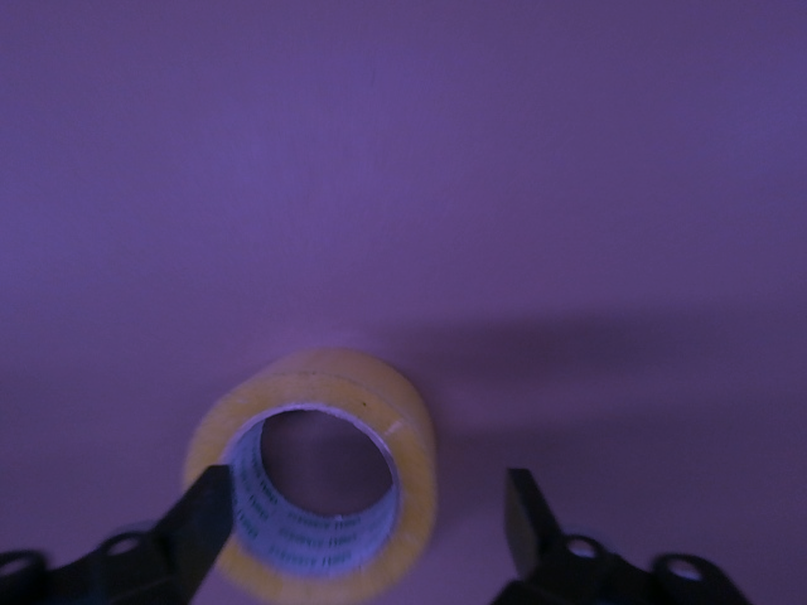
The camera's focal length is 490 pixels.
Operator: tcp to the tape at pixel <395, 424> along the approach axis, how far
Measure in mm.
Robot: 34 mm
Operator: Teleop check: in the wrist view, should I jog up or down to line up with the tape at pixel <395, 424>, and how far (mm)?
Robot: up 8 mm
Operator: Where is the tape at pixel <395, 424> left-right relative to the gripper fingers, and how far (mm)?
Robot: right 7 mm
